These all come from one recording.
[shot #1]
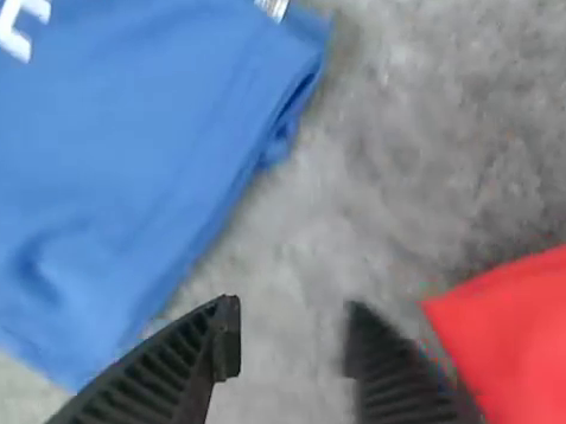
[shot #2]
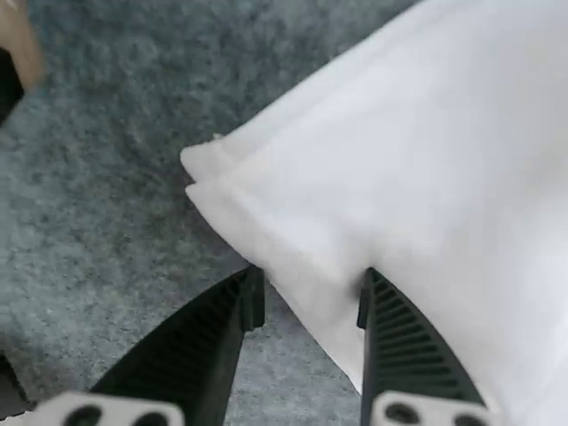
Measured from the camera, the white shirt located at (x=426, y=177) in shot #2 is 102 mm away.
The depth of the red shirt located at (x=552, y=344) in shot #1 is 167 mm.
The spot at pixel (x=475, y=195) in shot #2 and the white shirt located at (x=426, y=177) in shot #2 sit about 14 mm from each other.
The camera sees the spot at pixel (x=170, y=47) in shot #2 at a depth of 91 mm.
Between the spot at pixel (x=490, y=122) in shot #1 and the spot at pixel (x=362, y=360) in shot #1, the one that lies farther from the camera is the spot at pixel (x=490, y=122) in shot #1.
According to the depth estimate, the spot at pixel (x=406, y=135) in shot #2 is 97 mm from the camera.
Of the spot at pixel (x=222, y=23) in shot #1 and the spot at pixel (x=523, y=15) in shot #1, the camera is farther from the spot at pixel (x=523, y=15) in shot #1.
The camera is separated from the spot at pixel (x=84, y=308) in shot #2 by 143 mm.
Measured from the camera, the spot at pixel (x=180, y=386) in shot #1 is 100 mm away.
